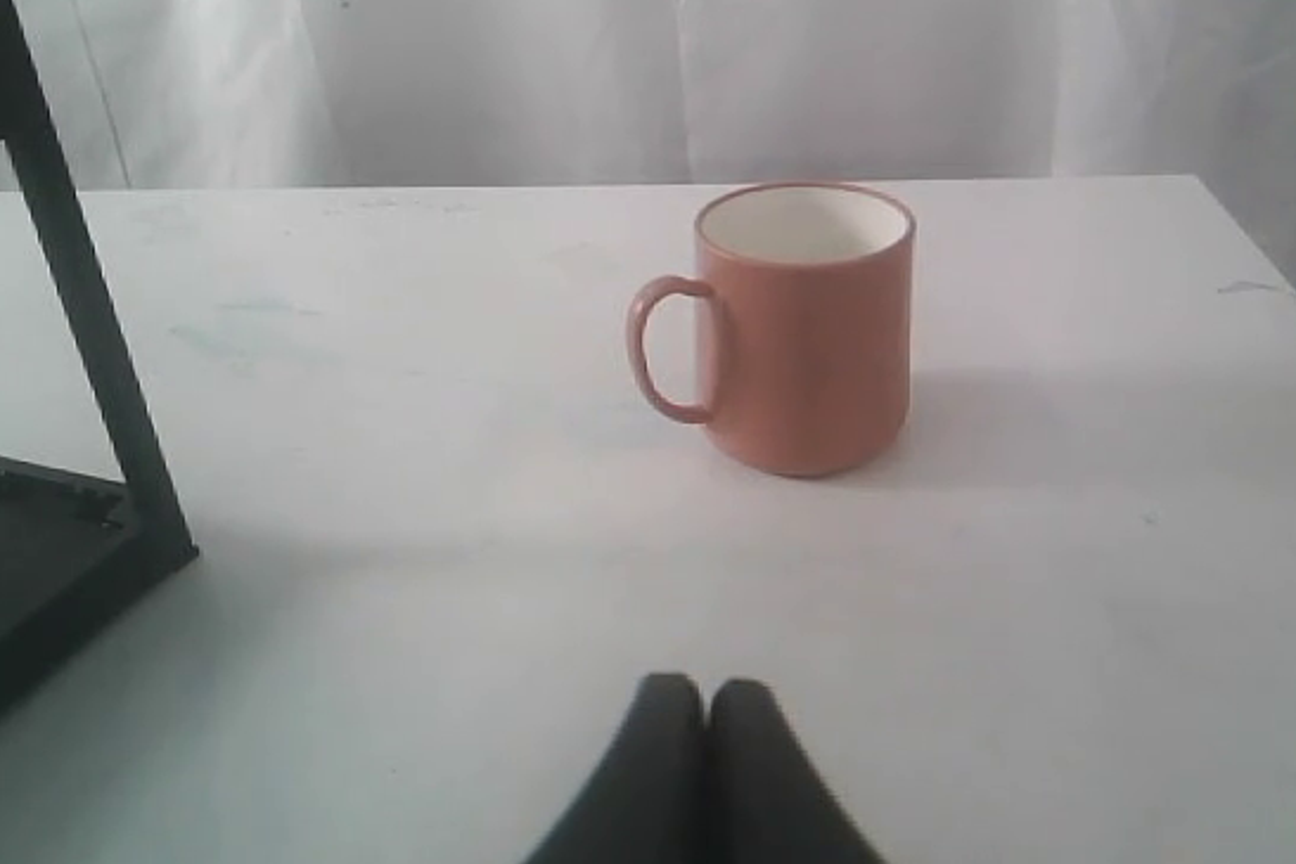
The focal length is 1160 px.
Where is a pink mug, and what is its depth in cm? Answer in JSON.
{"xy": [804, 289], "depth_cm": 40.7}
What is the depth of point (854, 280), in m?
0.409
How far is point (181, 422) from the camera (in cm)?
50.7
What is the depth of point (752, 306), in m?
0.417
